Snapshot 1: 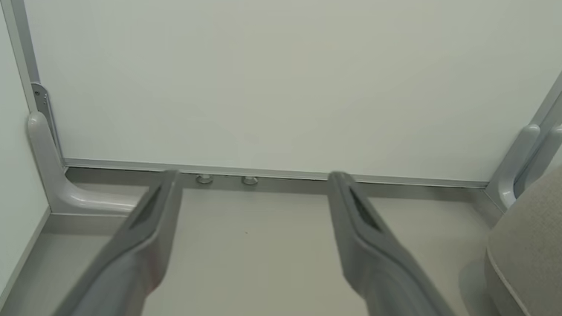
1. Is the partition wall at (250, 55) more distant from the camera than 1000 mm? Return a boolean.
False
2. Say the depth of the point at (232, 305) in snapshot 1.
Approx. 586 mm
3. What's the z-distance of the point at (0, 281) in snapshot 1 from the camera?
Approx. 430 mm
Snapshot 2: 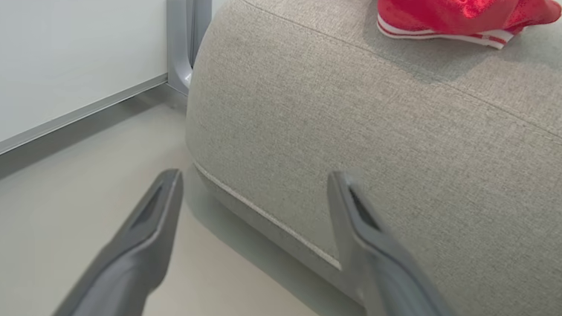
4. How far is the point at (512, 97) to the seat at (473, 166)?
Approx. 59 mm
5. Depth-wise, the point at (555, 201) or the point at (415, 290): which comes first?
The point at (415, 290)
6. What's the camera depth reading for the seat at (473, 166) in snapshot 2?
Approx. 287 mm
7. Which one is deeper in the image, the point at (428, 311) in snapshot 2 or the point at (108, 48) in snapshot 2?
The point at (108, 48) in snapshot 2
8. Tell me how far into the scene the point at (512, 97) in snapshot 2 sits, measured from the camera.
Approx. 287 mm
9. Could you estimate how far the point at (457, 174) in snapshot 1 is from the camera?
Approx. 856 mm
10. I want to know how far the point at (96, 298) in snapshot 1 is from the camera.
Approx. 63 mm
